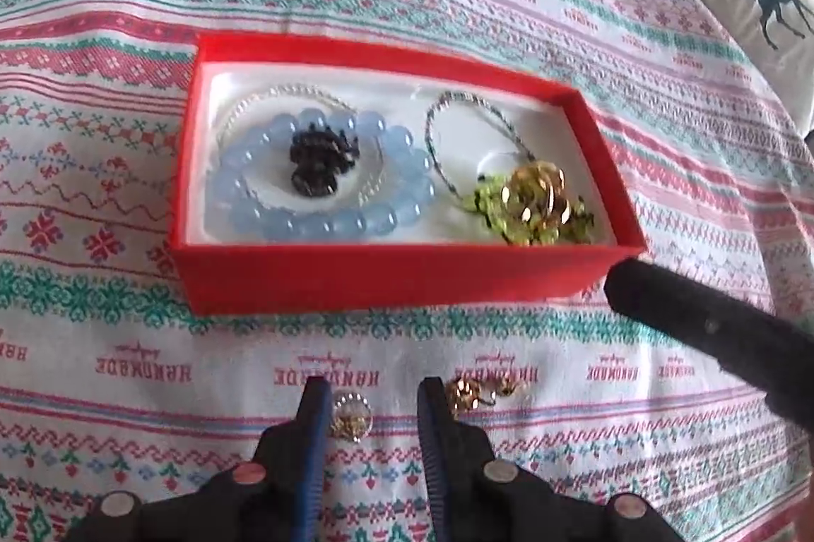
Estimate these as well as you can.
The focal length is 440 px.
Give the pixel coordinates of the striped bedspread.
Answer:
(37, 332)
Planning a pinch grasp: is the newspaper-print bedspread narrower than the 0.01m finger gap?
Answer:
no newspaper-print bedspread in this image
Find the small black hair clip and give the pixel.
Answer:
(320, 164)
Where in the image do you see the red box, and how far from the camera (in m)?
Answer:
(391, 276), 0.14m
